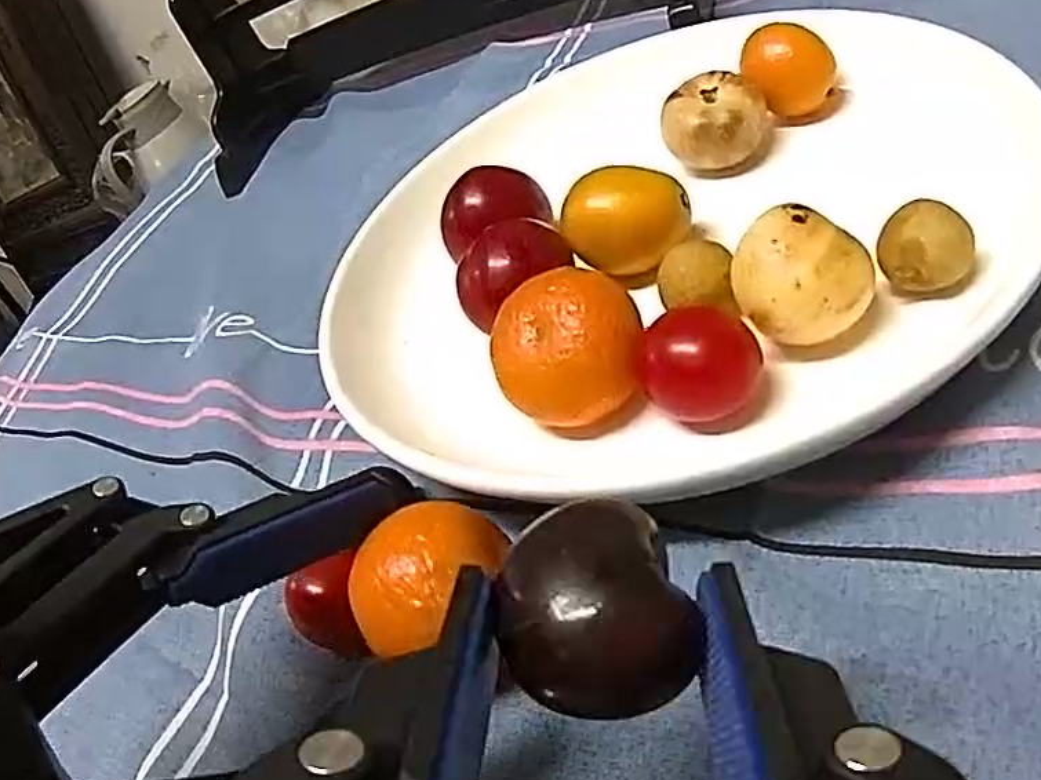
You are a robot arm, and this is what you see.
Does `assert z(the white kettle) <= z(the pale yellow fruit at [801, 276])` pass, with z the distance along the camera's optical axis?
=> no
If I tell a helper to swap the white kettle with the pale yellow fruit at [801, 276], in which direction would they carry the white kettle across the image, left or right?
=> right
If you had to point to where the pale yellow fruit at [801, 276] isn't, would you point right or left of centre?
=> left
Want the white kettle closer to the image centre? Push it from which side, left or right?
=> left
